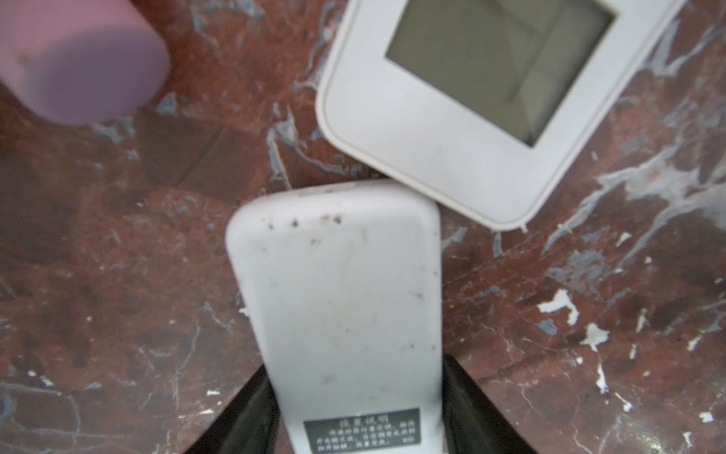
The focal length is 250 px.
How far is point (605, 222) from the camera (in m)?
0.079
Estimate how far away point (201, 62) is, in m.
0.061
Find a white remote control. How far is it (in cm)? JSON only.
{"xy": [376, 390], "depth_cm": 7.6}
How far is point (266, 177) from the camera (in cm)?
7.1
